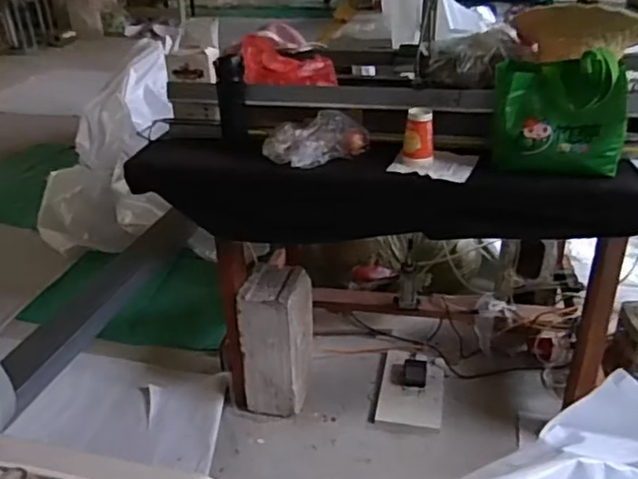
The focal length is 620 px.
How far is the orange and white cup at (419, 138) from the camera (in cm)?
133.5
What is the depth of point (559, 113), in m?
1.226
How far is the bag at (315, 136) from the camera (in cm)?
138.7
